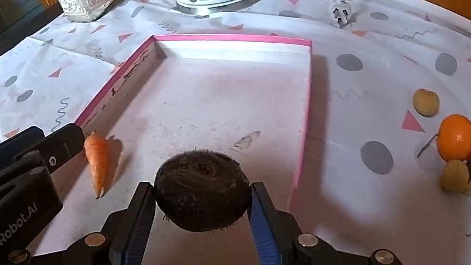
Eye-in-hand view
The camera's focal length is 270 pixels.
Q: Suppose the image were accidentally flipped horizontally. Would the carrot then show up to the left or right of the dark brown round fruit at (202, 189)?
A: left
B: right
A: B
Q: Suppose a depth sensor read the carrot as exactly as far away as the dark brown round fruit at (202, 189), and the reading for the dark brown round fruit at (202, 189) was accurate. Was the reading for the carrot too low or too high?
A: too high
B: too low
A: B
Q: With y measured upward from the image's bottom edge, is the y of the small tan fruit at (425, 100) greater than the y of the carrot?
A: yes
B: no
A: A
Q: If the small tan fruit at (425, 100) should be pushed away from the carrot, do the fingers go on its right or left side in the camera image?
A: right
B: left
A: B
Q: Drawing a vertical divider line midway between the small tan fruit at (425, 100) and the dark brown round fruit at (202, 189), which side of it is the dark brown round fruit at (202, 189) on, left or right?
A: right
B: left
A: B
